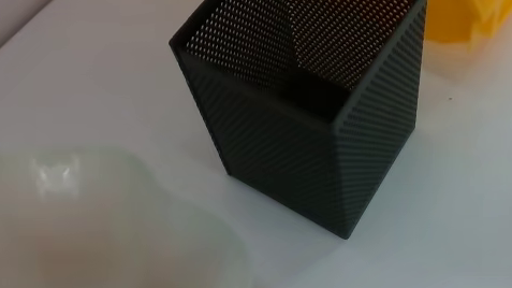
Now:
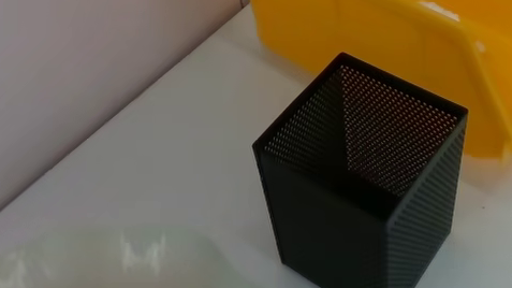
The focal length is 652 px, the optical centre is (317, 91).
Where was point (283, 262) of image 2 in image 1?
[229, 173]
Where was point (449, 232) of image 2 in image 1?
[413, 128]
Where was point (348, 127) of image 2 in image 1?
[292, 16]
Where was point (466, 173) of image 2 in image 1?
[431, 62]
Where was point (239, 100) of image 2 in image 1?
out of view
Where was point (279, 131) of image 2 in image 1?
[204, 24]
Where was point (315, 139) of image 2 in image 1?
[252, 32]
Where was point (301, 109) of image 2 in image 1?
out of view
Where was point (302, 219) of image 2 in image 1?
[239, 126]
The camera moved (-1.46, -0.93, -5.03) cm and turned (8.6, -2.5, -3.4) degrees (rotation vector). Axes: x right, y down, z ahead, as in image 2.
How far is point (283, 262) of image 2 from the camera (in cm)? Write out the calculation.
Match in image 1: (229, 173)
Lens distortion: small
With the camera's turn undone = (229, 173) rotated by (-8.6, 2.5, 3.4) degrees = (248, 270)
Shift in x = 248 - 283 = -35 px
Pixels from centre = 248 - 317 = -69 px
Depth = (focal length * move right - pixels from centre * move ahead) / shift = (652 * (-1.46) - (-69) * (-5.03)) / (-35) = (-951.92 - 347.07) / (-35) = -1298.99 / (-35) = 37.1 cm
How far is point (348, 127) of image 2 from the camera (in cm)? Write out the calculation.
Match in image 1: (292, 16)
Lens distortion: small
With the camera's turn undone = (292, 16) rotated by (-8.6, 2.5, 3.4) degrees = (322, 114)
Shift in x = 322 - 348 = -26 px
Pixels from centre = 322 - 317 = 5 px
Depth = (focal length * move right - pixels from centre * move ahead) / shift = (652 * (-1.46) - 5 * (-5.03)) / (-26) = (-951.92 - (-25.15)) / (-26) = -926.77 / (-26) = 35.6 cm
